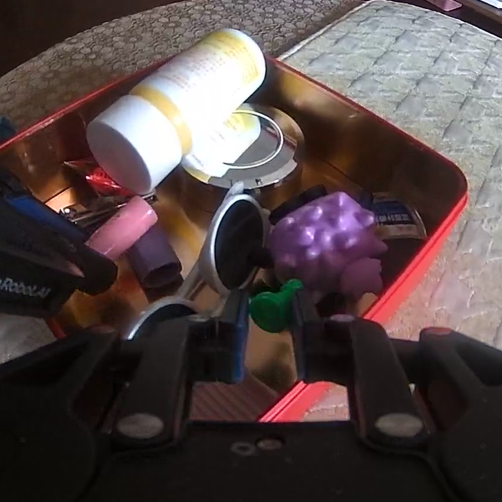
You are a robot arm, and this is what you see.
Query: The purple spiky plastic toy: which way does the pink tube have to move to get there, right or left?
Result: Right.
Query: For grasp planning: is the width of the purple spiky plastic toy less than 2 cm? Yes or no?
Result: No.
